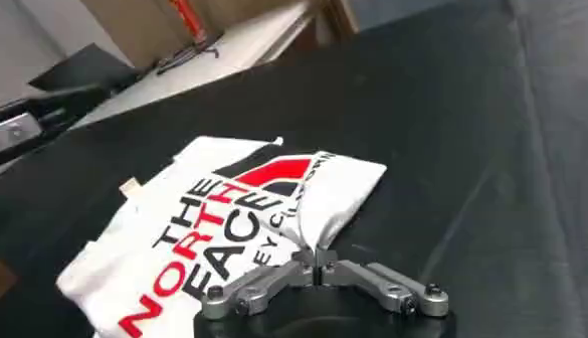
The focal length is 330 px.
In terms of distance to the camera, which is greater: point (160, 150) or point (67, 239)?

Probably point (160, 150).

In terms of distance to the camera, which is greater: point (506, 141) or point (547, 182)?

Probably point (506, 141).

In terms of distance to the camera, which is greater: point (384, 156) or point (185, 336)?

Probably point (384, 156).

